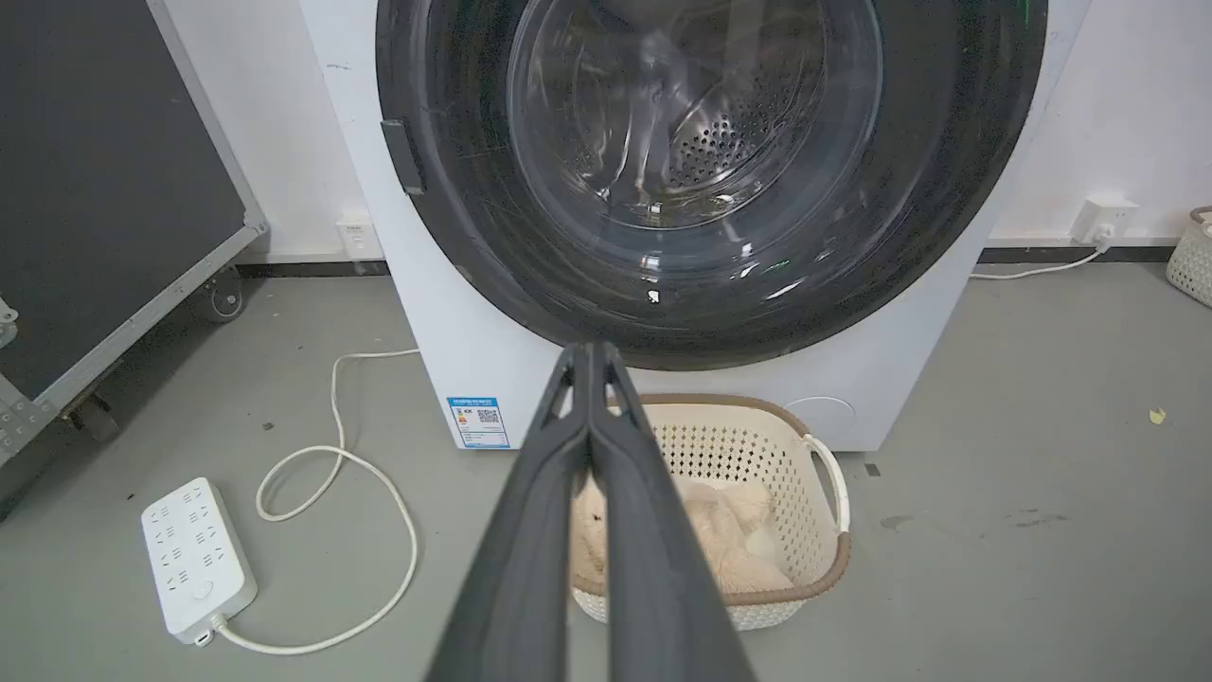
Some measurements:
[request] Which side of the white washing machine at (687, 178) is the white power strip on in the image, left or right? Return JSON.
[reply] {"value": "left"}
[request] The cream basket at (734, 439) stays put; if you carried the white power strip there, would you move it right or left across the image? Return JSON.
[reply] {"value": "right"}
[request] Is the white power strip narrow enough to fit in a gripper that opens to 24 centimetres? Return JSON.
[reply] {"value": true}
[request] in the photo, does the white power strip have to go down or up to get to the cream basket at (734, 439)? Return JSON.
[reply] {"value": "up"}
[request] In the image, to move the white washing machine at (687, 178) to the white power strip, is the direction down or up? Return JSON.
[reply] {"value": "down"}
